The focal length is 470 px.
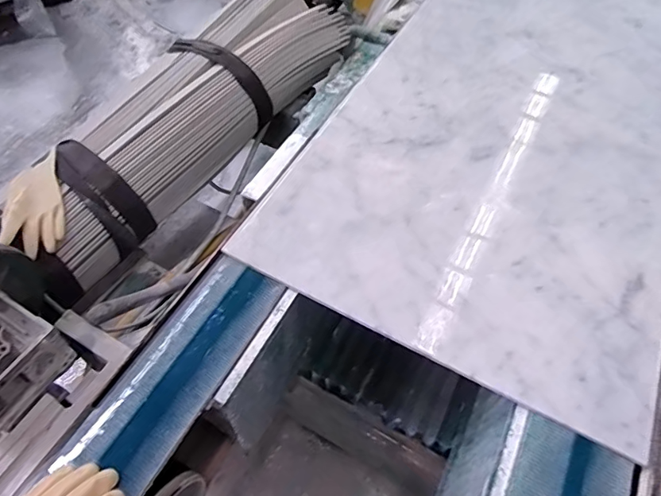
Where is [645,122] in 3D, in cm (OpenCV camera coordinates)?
(56.2, -22.6, 89.9)

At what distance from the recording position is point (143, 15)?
1901 millimetres

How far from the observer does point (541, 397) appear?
23.64 inches

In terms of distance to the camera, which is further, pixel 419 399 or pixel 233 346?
pixel 419 399

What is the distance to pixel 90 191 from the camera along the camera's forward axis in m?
0.803

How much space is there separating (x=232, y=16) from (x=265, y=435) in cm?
101.9

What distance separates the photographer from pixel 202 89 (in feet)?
3.014

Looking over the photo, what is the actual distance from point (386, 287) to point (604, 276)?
0.315 m

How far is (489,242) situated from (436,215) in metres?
0.091

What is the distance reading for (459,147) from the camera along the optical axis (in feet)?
2.801

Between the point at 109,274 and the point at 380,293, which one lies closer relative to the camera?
the point at 380,293

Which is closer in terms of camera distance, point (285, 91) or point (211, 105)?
point (211, 105)

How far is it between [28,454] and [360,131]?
697 millimetres

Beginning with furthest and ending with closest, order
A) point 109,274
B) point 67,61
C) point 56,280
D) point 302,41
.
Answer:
point 67,61
point 302,41
point 109,274
point 56,280

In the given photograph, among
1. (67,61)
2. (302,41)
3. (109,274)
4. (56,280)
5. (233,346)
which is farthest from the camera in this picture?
(67,61)

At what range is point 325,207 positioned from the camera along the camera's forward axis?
754 millimetres

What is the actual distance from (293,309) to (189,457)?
1.091 ft

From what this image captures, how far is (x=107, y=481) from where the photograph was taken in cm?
50.2

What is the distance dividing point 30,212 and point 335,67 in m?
0.749

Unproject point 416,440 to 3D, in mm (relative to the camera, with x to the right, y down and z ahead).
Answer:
(172, 391, 973)

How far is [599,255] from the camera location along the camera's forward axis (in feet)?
2.408

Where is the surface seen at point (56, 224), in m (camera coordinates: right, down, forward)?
(-0.466, -0.040, 0.758)

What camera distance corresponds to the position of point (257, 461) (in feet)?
3.867
